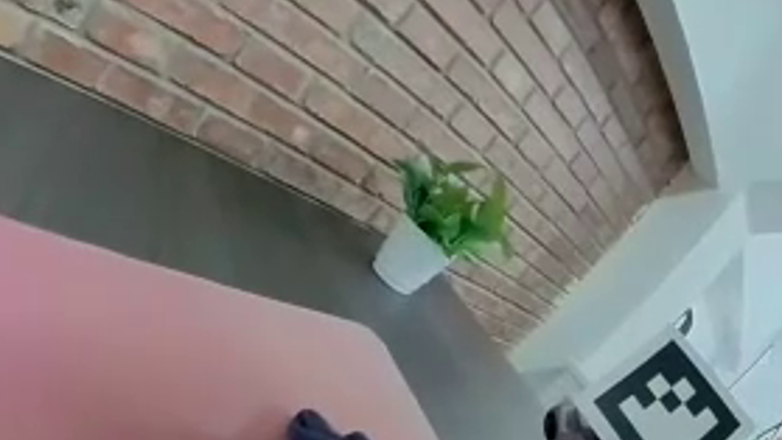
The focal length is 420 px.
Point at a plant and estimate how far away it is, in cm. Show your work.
Position in the image: (463, 217)
Edges: (407, 210), (508, 205)
Span in pixels = √((508 - 407)² + (210 - 205)²) = 101 px
Actual span ≈ 14.8 cm
Distance from the camera = focal length · actual span / span in pixels = 420 · 14.8 / 101 = 61.5 cm
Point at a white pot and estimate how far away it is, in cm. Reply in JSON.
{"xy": [407, 262], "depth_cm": 60.4}
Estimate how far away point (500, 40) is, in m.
0.64
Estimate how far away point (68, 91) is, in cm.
45.2
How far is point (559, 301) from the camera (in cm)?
126.7
